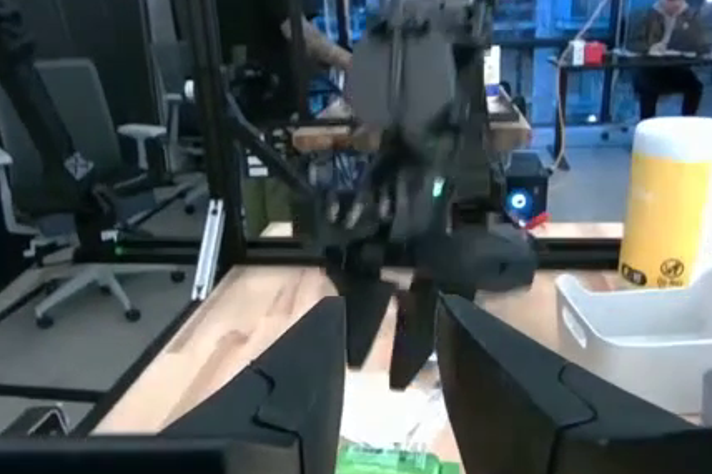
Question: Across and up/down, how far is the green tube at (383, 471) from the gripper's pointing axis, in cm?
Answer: 1.5 centimetres right; 25.7 centimetres down

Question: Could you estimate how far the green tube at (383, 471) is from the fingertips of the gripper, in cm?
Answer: 34.2 centimetres

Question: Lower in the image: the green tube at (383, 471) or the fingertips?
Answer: the green tube at (383, 471)

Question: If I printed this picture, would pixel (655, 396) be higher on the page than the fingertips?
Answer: no

